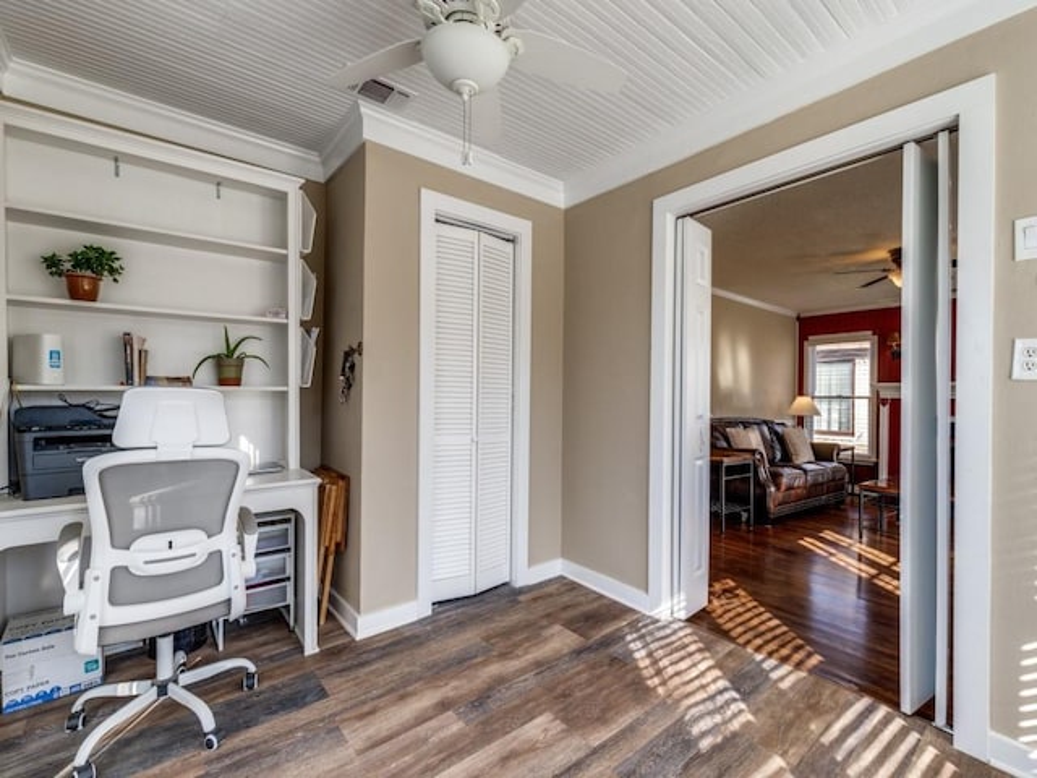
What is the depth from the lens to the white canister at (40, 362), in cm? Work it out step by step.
Opposite edges: (11, 359), (63, 359)
Physical span parallel to the image plane: about 22.3 cm
Span in pixels = 63 - 11 = 52 px
Focal length: about 500 px
Distance from the camera = focal length * physical span / span in pixels = 500 * 22.3 / 52 = 214.4 cm
